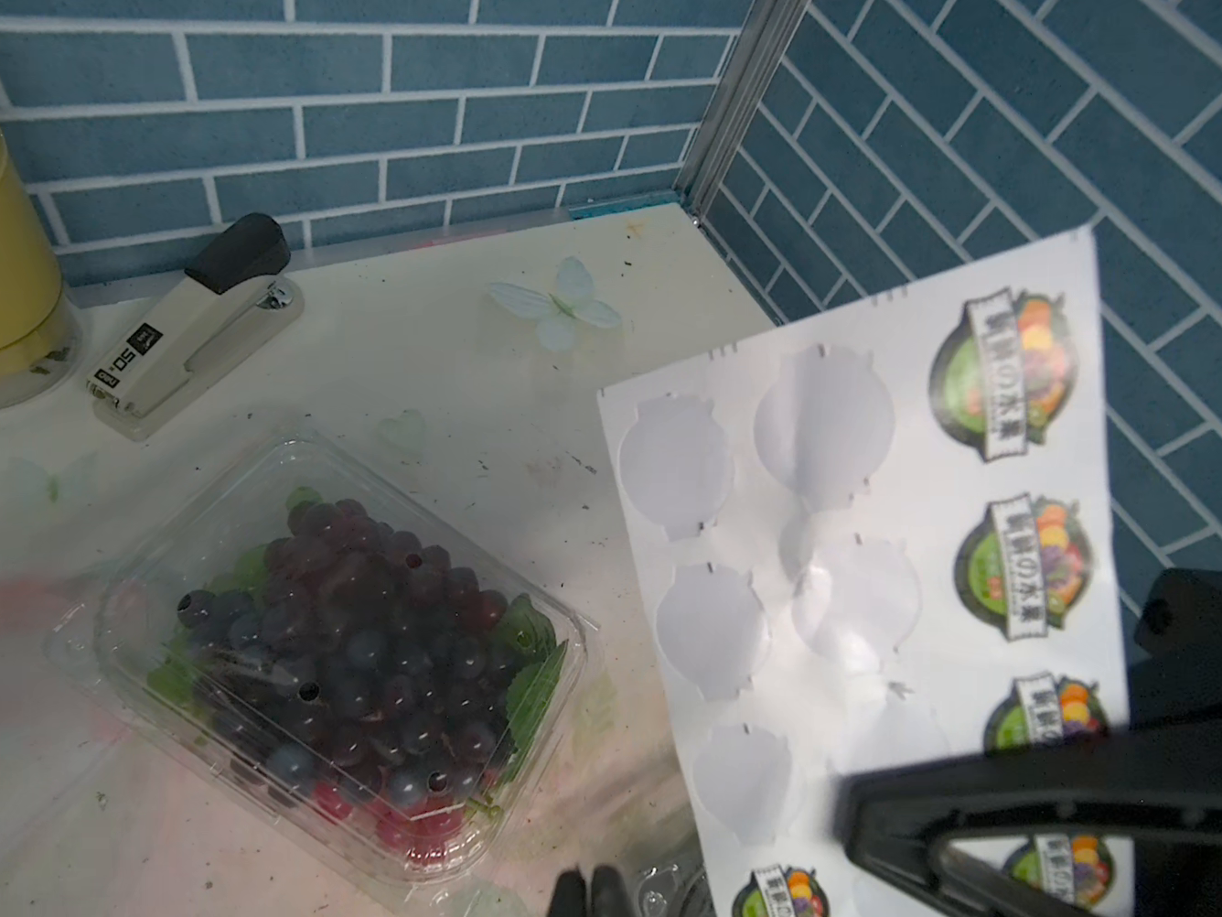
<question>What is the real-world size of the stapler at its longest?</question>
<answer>Approximately 14.4 centimeters.</answer>
